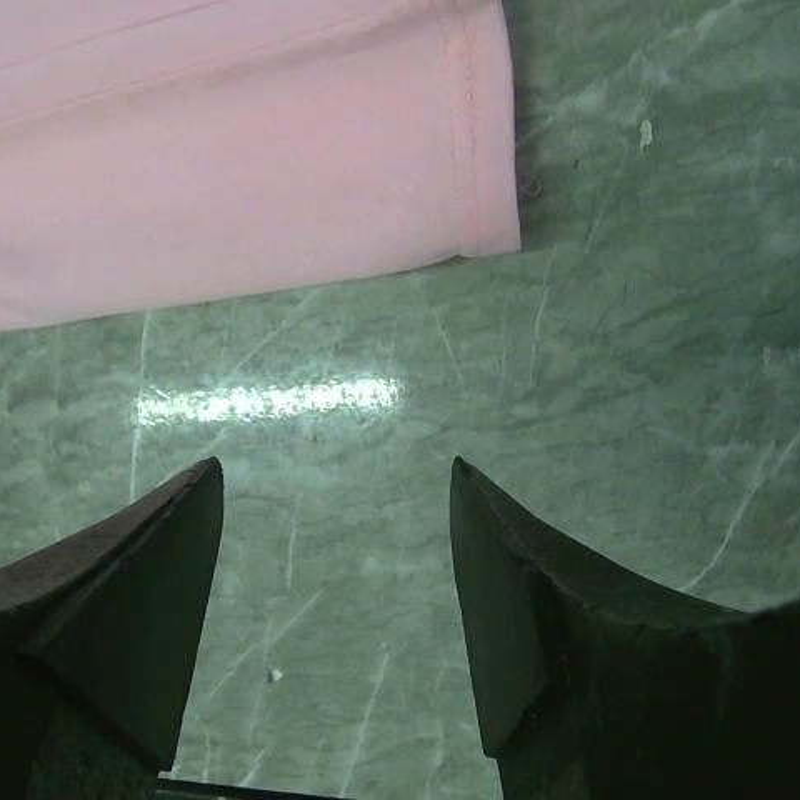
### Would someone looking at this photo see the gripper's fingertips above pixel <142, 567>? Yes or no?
Yes.

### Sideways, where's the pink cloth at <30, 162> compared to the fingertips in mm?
For the pink cloth at <30, 162>: 121 millimeters left.

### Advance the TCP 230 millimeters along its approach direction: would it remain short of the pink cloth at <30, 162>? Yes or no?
no

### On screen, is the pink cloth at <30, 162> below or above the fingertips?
The pink cloth at <30, 162> appears above the fingertips in the image.

